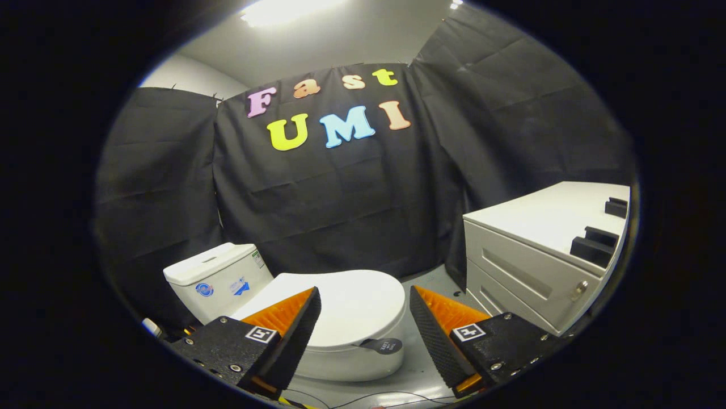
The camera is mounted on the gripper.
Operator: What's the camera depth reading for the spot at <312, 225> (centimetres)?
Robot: About 113.0 centimetres
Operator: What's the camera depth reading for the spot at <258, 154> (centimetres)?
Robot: About 106.0 centimetres
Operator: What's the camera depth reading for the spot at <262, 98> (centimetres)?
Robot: About 105.3 centimetres
